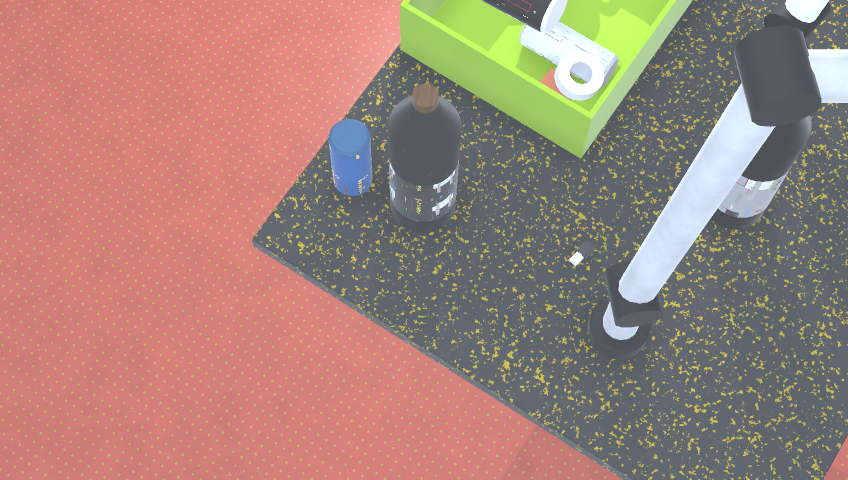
Q: What's the depth to the can at (350, 157) (m)? Number only.
A: 1.77
Q: How far does the camera sit from the plug at (582, 253) (m)? Number only.
A: 1.85
Q: Of the two, point (674, 166) and point (120, 305), which is closest to the camera?
A: point (674, 166)
Q: Now find how far point (674, 166) is from the bottle at (423, 160). Give it in m. Number only.
A: 0.43
